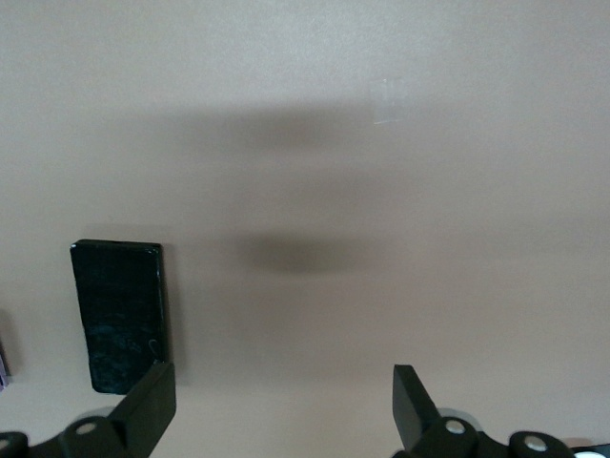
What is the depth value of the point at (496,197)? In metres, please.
Looks like 0.300 m.

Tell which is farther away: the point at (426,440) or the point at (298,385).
The point at (298,385) is the more distant one.

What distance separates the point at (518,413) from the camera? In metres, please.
I'd say 0.393 m.

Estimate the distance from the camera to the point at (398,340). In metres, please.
0.351 m, roughly.

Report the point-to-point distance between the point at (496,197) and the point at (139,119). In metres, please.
Somewhere around 0.285 m.

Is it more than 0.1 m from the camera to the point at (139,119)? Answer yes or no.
yes

